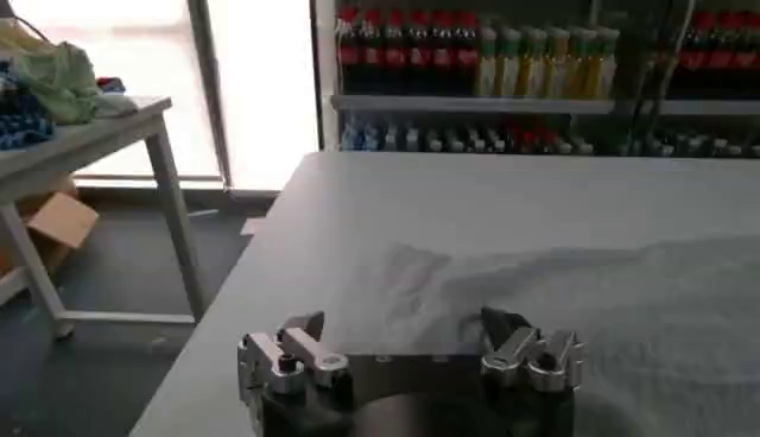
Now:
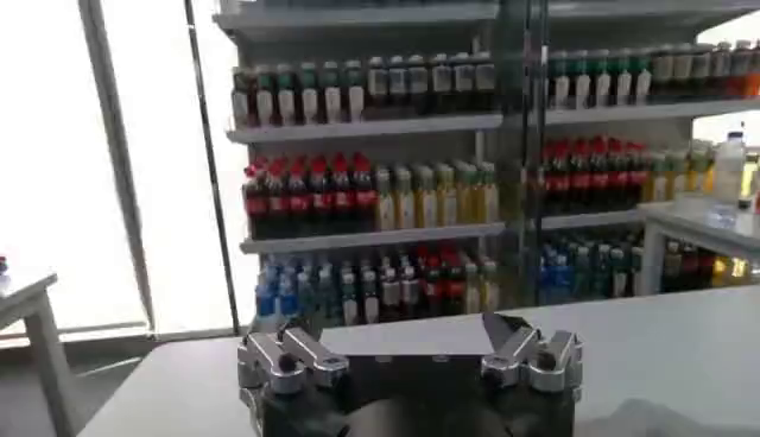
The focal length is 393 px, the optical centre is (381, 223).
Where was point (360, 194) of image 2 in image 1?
[461, 53]
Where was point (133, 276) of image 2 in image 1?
[210, 130]
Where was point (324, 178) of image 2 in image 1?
[425, 31]
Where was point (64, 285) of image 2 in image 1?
hidden
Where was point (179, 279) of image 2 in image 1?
[253, 138]
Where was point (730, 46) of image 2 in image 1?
out of view
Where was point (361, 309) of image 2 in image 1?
hidden
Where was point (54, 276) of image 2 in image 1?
[169, 100]
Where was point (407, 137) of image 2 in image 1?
out of view
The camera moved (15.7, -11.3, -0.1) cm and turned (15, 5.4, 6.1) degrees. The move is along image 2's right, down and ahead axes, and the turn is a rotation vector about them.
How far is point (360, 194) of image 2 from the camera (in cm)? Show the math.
Same point in image 1: (461, 53)
Lens distortion: small
Without the rotation = (461, 53) rotated by (-15, -5.4, -6.1) degrees = (407, 161)
Shift in x = 407 - 360 = 47 px
Pixels from centre = 407 - 381 = 26 px
Depth = (focal length * move right - pixels from centre * move ahead) / shift = (393 * 15.7 - 26 * (-0.1)) / 47 = (6170.1 - (-2.6)) / 47 = 6172.7 / 47 = 131.3 cm
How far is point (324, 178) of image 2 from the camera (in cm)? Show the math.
Same point in image 1: (425, 31)
Lens distortion: small
Without the rotation = (425, 31) rotated by (-15, -5.4, -6.1) degrees = (372, 145)
Shift in x = 372 - 324 = 48 px
Pixels from centre = 372 - 381 = -9 px
Depth = (focal length * move right - pixels from centre * move ahead) / shift = (393 * 15.7 - (-9) * (-0.1)) / 48 = (6170.1 - 0.9) / 48 = 6169.2 / 48 = 128.5 cm
